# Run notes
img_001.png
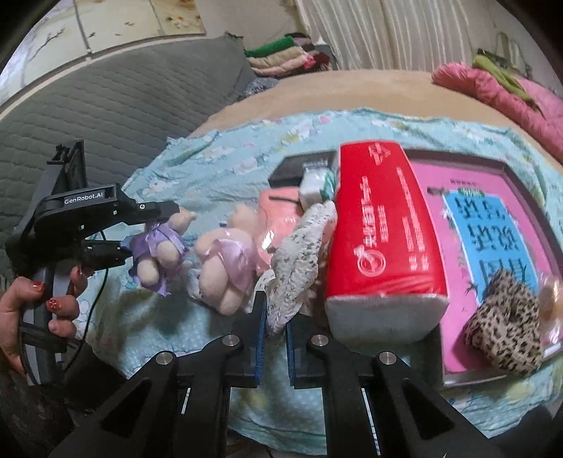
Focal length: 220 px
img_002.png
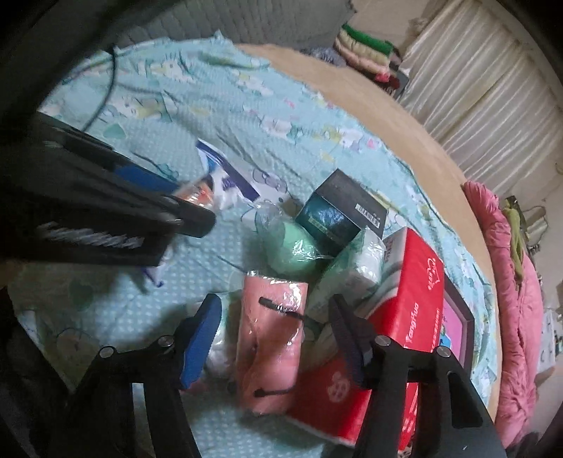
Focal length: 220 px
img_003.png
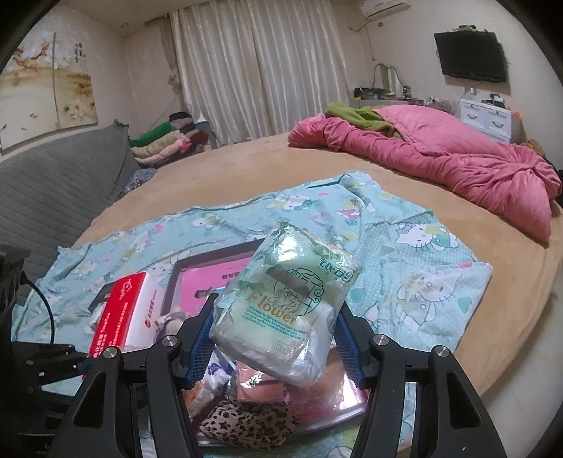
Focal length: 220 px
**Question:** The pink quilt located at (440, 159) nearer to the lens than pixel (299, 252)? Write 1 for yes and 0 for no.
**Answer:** 0

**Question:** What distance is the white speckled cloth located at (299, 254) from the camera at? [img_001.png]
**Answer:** Roughly 11.2 cm

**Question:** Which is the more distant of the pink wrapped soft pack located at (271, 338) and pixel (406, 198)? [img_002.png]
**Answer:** Pixel (406, 198)

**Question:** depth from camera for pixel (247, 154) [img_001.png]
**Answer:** Roughly 46.8 cm

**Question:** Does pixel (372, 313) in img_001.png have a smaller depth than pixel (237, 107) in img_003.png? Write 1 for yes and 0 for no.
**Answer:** 1

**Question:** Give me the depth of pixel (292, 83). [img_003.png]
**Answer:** Roughly 233.8 cm

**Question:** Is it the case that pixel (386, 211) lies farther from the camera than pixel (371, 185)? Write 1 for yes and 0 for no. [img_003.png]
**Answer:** 0

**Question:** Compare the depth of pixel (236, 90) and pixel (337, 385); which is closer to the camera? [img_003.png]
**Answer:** Pixel (337, 385)

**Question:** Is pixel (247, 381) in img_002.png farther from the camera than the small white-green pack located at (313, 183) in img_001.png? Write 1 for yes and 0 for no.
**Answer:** 0

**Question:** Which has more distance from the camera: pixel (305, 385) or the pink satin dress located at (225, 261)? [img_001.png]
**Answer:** The pink satin dress located at (225, 261)

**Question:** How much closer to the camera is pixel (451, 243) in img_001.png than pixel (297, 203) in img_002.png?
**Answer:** 8.0 cm

